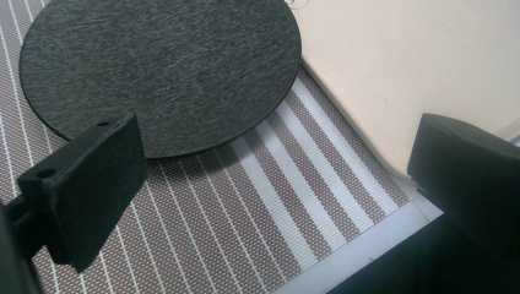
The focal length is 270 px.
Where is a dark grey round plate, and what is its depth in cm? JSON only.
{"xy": [187, 63], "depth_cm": 21.2}
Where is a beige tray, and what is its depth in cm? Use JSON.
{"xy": [406, 58], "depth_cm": 23.9}
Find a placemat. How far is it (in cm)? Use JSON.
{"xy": [243, 211], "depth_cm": 17.2}
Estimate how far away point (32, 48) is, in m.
0.20
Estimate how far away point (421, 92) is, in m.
0.22
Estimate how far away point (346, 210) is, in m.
0.18
